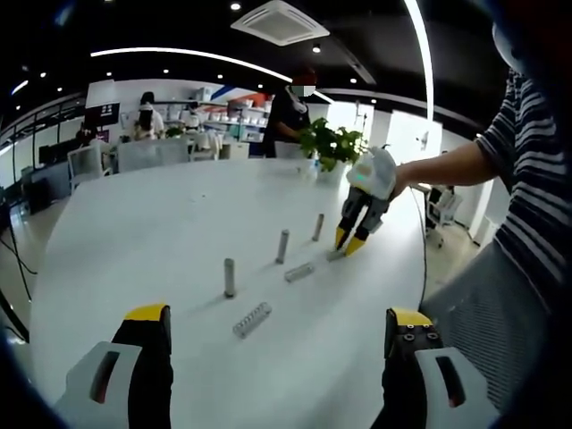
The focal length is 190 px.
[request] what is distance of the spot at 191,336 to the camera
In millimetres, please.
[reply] ~161 mm
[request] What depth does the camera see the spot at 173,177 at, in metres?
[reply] ~0.689 m
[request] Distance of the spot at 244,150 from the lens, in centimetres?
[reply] ~317.2 cm
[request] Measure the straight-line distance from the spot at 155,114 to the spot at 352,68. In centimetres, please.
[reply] ~418.1 cm
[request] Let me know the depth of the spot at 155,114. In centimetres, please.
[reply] ~165.0 cm
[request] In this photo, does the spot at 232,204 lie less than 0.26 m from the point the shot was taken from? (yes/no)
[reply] no
